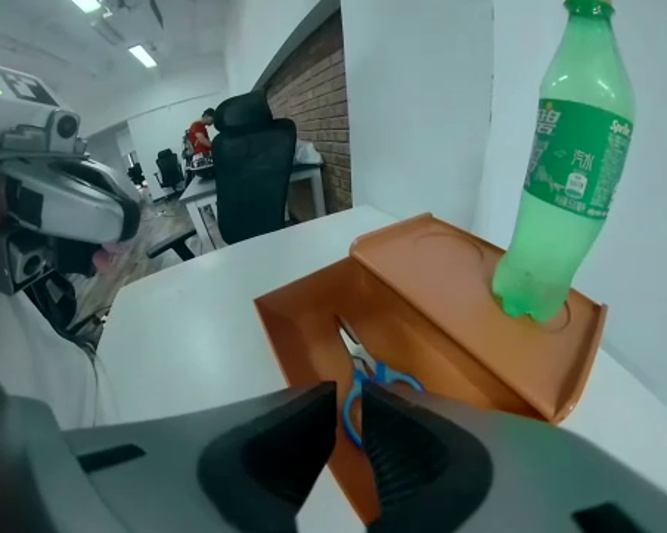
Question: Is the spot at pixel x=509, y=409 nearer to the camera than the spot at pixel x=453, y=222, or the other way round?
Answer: the spot at pixel x=509, y=409

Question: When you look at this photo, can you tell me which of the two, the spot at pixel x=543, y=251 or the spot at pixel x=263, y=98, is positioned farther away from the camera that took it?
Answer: the spot at pixel x=263, y=98

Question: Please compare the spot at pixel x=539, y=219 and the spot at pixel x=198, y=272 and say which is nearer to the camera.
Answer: the spot at pixel x=539, y=219

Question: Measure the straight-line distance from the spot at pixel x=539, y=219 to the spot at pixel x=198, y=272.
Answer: 47.3 centimeters

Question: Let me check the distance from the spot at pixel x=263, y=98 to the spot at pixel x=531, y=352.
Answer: 94.8 centimeters

